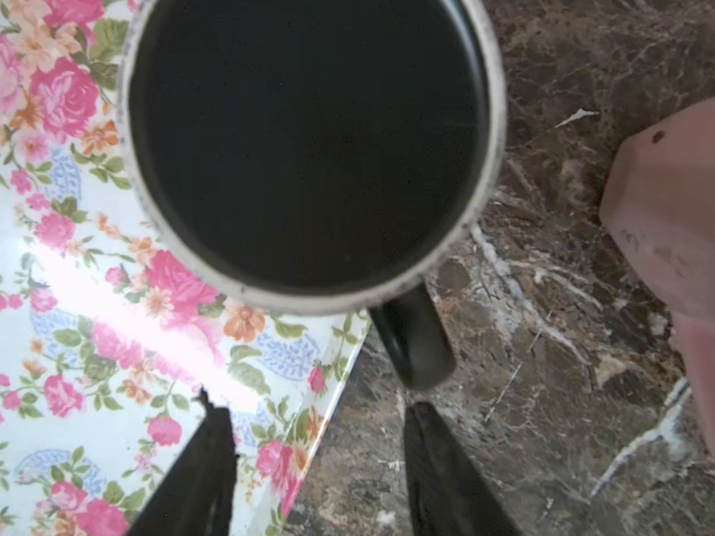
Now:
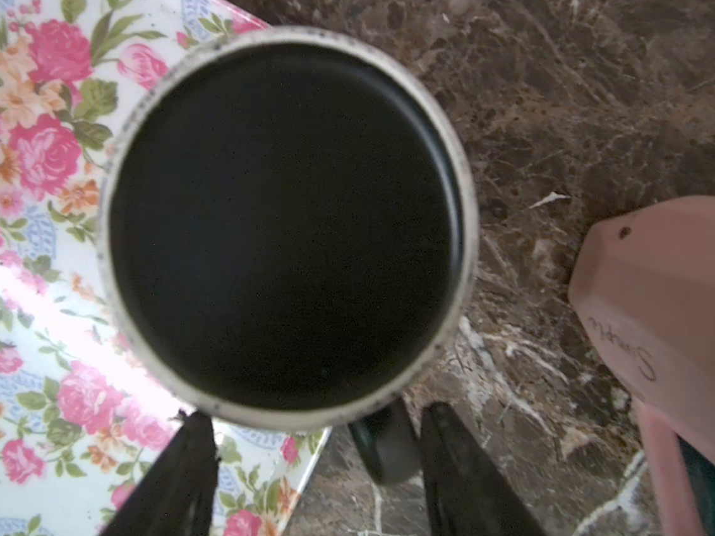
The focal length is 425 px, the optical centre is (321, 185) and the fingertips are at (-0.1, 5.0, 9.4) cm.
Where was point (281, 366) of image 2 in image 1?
[304, 252]
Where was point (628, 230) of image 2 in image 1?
[662, 134]
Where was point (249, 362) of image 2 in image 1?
[272, 249]
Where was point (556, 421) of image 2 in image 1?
[590, 349]
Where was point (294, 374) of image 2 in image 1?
[318, 260]
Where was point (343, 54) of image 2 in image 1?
out of view
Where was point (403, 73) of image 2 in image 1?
out of view
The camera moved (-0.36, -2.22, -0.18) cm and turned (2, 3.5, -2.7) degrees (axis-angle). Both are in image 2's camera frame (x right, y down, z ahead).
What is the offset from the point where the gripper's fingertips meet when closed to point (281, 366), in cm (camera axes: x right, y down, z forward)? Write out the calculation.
Same point in image 1: (304, 252)
Lens distortion: small
Corrected for the turn = (304, 252) rotated by (-2, -3.5, 2.7) degrees = (274, 266)
Parallax in y = 266 − 366 = -100 px
Pixels from centre = 266 − 185 = 81 px
Depth = (focal length × move down − pixels from centre × move ahead) ÷ parallax = (425 × (-2.22) − 81 × (-0.18)) ÷ (-100) = (-943.5 − (-14.58)) ÷ (-100) = -928.92 ÷ (-100) = 9.3 cm
Right of the camera ≈ -0.9 cm
Down from the camera ≈ 3.7 cm
Offset = (right, down, depth) − fingertips = (-0.9, 3.7, 9.3) − (-0.1, 5.0, 9.4) = (-0.8, -1.3, -0.1) cm
Would the fingertips close on that exact spot? maybe
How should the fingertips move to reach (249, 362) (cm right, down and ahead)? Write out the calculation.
Same point in image 1: (272, 249)
Lens distortion: small
Corrected for the turn = (272, 249) rotated by (-2, -3.5, 2.7) degrees = (242, 262)
Parallax in y = 262 − 362 = -100 px
Pixels from centre = 262 − 185 = 77 px
Depth = (focal length × move down − pixels from centre × move ahead) ÷ parallax = (425 × (-2.22) − 77 × (-0.18)) ÷ (-100) = (-943.5 − (-13.86)) ÷ (-100) = -929.64 ÷ (-100) = 9.3 cm
Right of the camera ≈ -1.6 cm
Down from the camera ≈ 3.6 cm
Offset = (right, down, depth) − fingertips = (-1.6, 3.6, 9.3) − (-0.1, 5.0, 9.4) = (-1.5, -1.4, -0.1) cm
Would the fingertips close on that exact spot? maybe
